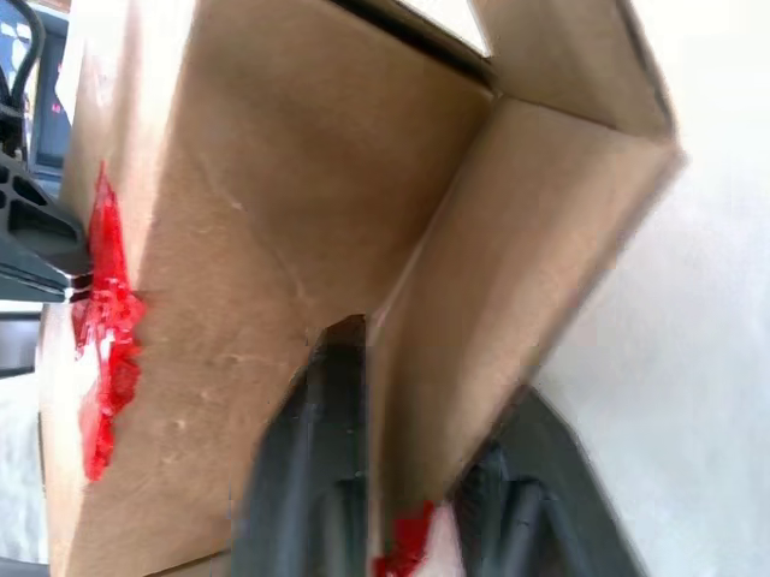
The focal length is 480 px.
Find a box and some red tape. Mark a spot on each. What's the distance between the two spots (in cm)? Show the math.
Box: pixel (319, 161), depth: about 7.5 cm
Red tape: pixel (105, 319), depth: about 8.3 cm
Gap across the image: about 4.6 cm
Depth gap = 8.3 - 7.5 = 0.8 cm
Straight-line distance = sqrt(gap across the image^2 + depth gap^2) = sqrt(4.6^2 + 0.8^2) = 4.7 cm
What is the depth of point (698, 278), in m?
0.08
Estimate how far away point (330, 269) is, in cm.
9.0
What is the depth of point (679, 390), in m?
0.08
